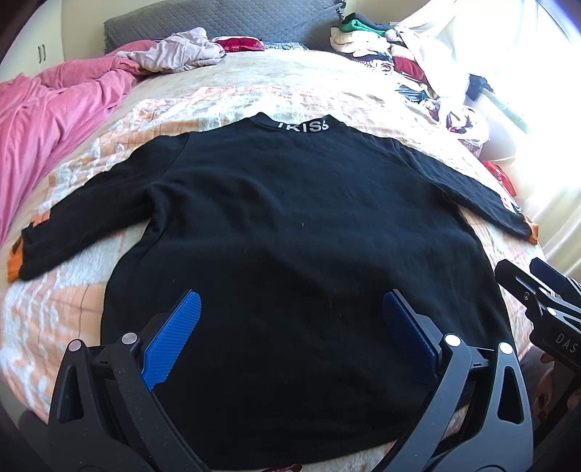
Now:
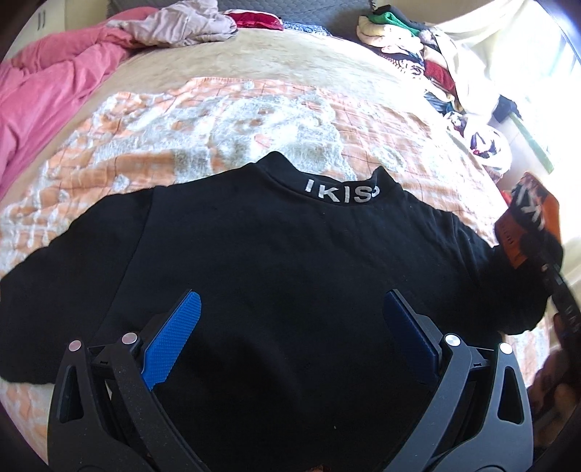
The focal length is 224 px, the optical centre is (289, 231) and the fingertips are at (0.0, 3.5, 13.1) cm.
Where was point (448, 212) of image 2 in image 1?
[389, 138]
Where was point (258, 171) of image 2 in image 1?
[250, 120]
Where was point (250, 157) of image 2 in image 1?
[245, 116]
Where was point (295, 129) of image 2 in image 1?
[273, 107]
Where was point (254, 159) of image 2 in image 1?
[248, 116]
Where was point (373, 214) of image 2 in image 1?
[324, 137]
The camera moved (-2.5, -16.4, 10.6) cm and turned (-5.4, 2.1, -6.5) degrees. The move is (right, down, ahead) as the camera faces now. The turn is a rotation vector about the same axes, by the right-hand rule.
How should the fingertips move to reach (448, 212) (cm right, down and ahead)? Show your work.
In image 1: (389, 138)
Lens distortion: too large to triangulate
Estimated depth ~ 25.5 cm
Right of the camera ~ 22.2 cm
Down from the camera ~ -2.6 cm
From the fingertips = (right, down, depth) - fingertips = (22.2, -2.6, 25.5) - (0.0, 3.5, 13.1) = (22.2, -6.1, 12.4) cm
Between the fingers? no
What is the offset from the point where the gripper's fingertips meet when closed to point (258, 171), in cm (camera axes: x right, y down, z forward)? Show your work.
In image 1: (250, 120)
Lens distortion: too large to triangulate
Estimated depth ~ 20.8 cm
Right of the camera ~ -3.1 cm
Down from the camera ~ -5.7 cm
From the fingertips = (right, down, depth) - fingertips = (-3.1, -5.7, 20.8) - (0.0, 3.5, 13.1) = (-3.1, -9.2, 7.7) cm
Between the fingers? no
